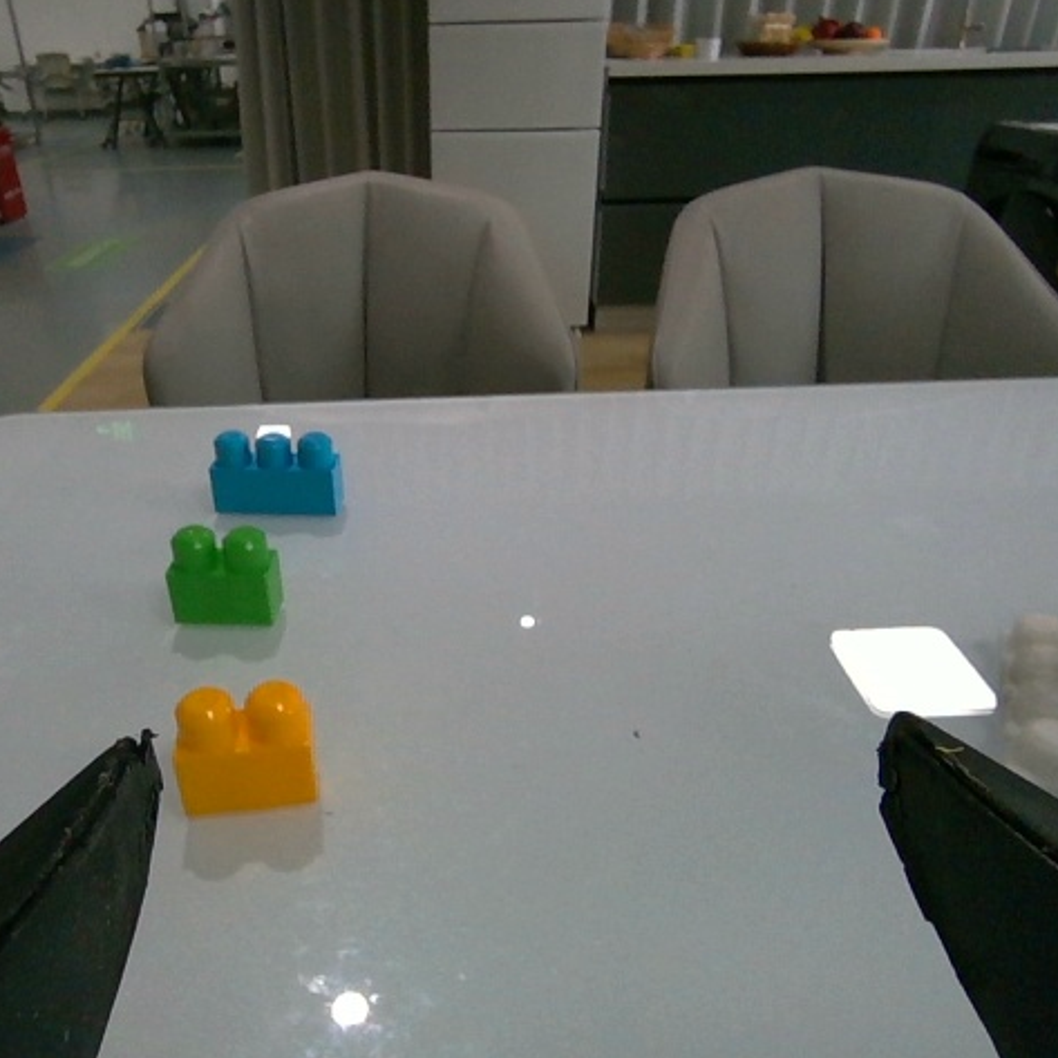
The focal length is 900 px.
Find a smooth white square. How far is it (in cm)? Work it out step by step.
Location: (911, 669)
Edge pixels: (846, 672), (978, 672)
Apparent span = 978 − 846 = 132 px
True span ≈ 7.0 cm
Depth = focal length × true span / apparent span = 900 × 7.0 / 132 = 47.7 cm
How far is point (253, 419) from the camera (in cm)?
85.0
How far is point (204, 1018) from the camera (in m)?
0.34
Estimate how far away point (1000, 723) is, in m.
0.45
